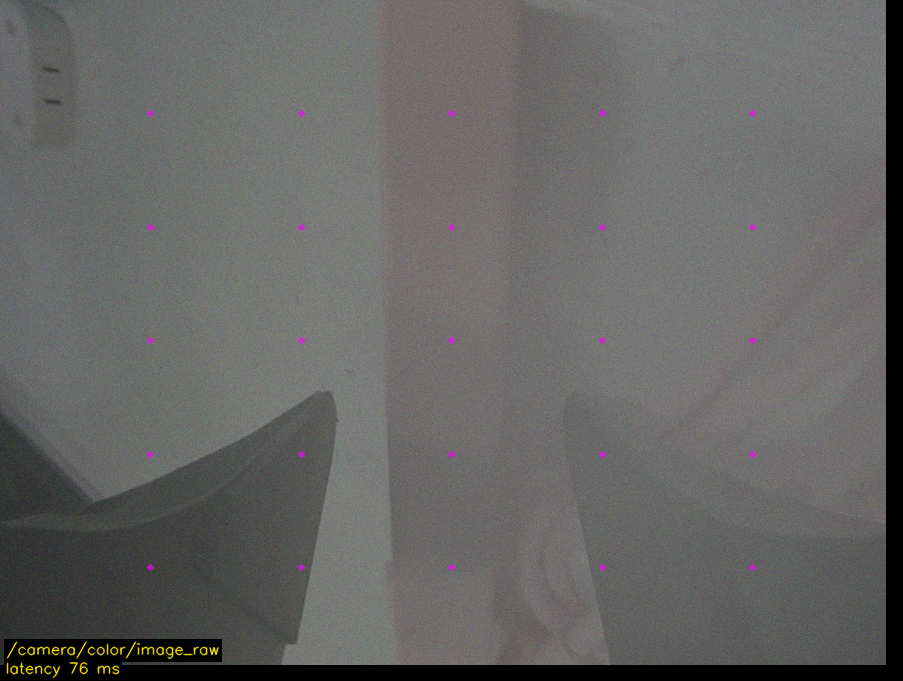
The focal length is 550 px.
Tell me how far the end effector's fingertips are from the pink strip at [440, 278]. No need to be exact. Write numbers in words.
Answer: five centimetres
